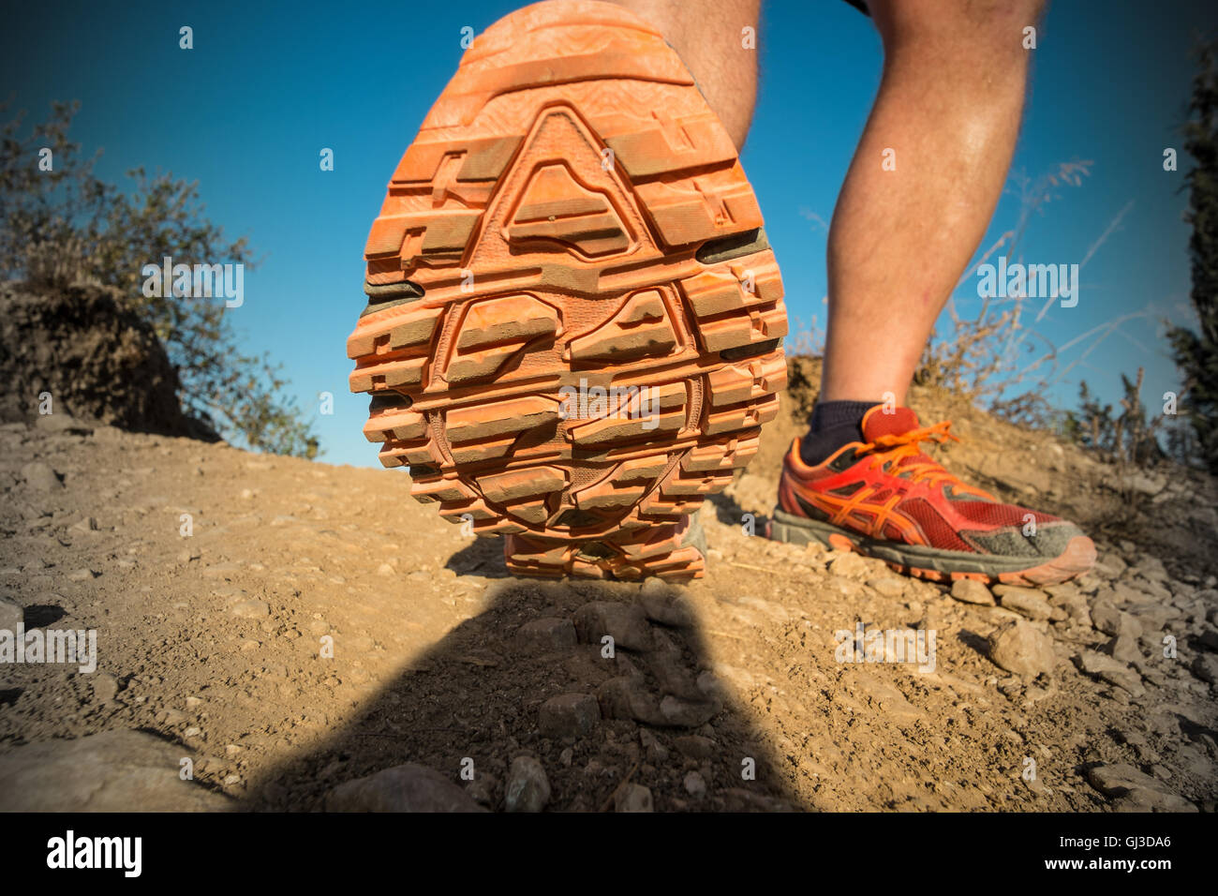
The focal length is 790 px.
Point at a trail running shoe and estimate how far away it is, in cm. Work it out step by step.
Pixel: (921, 512)
Edge pixels: (782, 470), (1091, 563)
Span in pixels = sqrt((1091 - 782)**2 + (563 - 470)**2) = 323 px
Real span ~ 27.5 cm
Distance from the camera = focal length * real span / span in pixels = 790 * 27.5 / 323 = 67.3 cm
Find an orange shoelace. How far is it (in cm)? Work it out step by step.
Pixel: (913, 449)
Edge pixels: (860, 449), (967, 486)
Span in pixels = sqrt((967 - 860)**2 + (486 - 449)**2) = 113 px
Real span ~ 9.8 cm
Distance from the camera = focal length * real span / span in pixels = 790 * 9.8 / 113 = 68.5 cm
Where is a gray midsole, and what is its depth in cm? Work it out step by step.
Pixel: (893, 548)
Edge pixels: (771, 527), (1051, 559)
Span in pixels = sqrt((1051 - 771)**2 + (559 - 527)**2) = 282 px
Real span ~ 24.1 cm
Distance from the camera = focal length * real span / span in pixels = 790 * 24.1 / 282 = 67.5 cm
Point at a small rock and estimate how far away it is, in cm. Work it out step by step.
Pixel: (401, 793)
Edge pixels: (327, 795), (485, 810)
Span in pixels = sqrt((485 - 327)**2 + (810 - 795)**2) = 159 px
Real span ~ 7.1 cm
Distance from the camera = focal length * real span / span in pixels = 790 * 7.1 / 159 = 35.3 cm
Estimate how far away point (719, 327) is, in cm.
44.1
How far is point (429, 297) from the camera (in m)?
0.432
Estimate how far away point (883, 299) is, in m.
0.677
